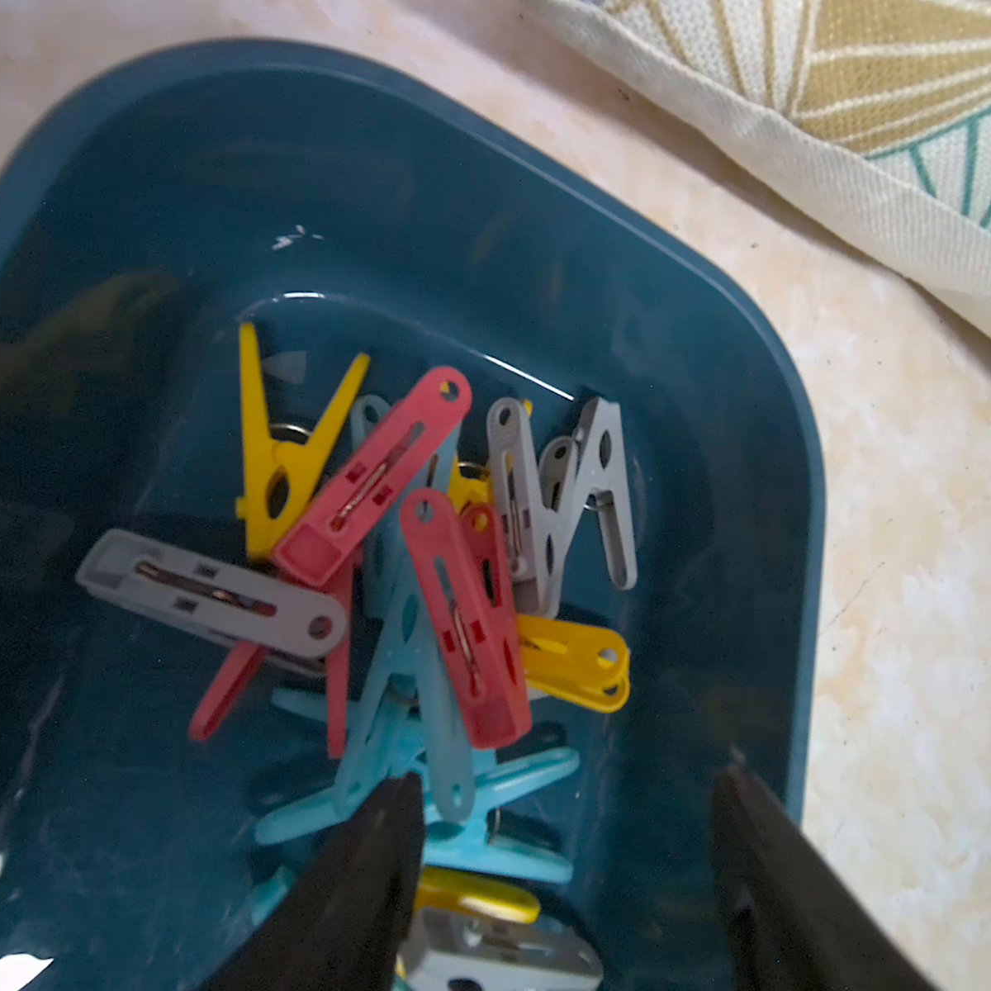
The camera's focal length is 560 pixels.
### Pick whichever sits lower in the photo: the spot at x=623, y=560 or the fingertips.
The fingertips.

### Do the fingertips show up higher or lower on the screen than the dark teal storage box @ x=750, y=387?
Lower.

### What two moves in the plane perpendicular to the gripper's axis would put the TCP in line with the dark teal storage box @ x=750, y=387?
49 millimetres right, then 44 millimetres up.

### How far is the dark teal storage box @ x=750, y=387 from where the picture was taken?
147 millimetres.

